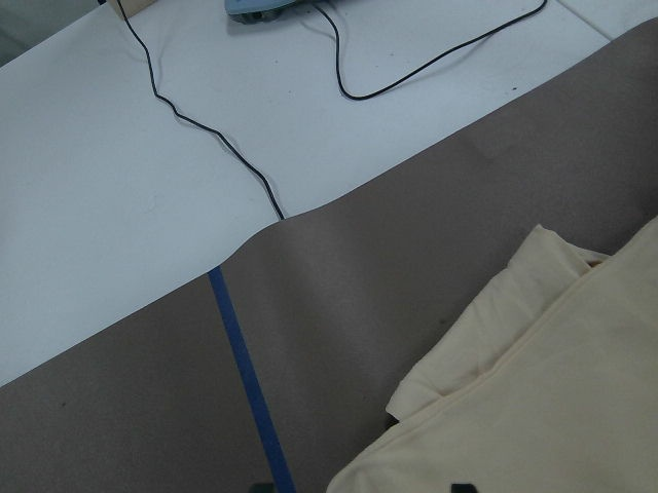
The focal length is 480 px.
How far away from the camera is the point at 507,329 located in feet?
0.867

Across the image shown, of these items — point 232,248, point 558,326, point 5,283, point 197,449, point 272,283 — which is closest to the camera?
point 558,326

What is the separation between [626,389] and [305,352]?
171 mm

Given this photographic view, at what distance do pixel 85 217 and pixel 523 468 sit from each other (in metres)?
0.535

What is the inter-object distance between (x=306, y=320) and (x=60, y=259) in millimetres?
390

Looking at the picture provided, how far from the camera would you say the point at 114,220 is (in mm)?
554

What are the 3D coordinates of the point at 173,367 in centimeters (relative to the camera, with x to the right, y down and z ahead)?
(-10.4, 7.8, 31.8)

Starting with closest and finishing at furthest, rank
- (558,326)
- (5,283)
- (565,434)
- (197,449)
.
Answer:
(565,434) → (558,326) → (197,449) → (5,283)

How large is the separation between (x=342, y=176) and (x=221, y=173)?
14.6 cm

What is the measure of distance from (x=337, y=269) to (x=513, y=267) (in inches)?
4.23

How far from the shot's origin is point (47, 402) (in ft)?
1.101

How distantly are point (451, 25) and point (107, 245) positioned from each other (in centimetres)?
45.8

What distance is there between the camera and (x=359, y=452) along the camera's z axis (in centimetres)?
25.9

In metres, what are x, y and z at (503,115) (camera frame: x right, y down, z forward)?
(0.119, -0.092, 0.328)

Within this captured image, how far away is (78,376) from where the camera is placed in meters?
0.337

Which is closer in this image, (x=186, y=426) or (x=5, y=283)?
(x=186, y=426)

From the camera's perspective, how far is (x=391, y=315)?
0.288 m

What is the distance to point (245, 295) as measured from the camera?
1.069ft

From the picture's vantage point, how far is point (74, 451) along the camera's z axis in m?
0.311

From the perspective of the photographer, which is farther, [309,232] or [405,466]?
[309,232]

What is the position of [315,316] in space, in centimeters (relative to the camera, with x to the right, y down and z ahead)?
(-0.9, 4.3, 30.3)

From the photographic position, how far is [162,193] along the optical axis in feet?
1.808

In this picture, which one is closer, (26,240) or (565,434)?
(565,434)
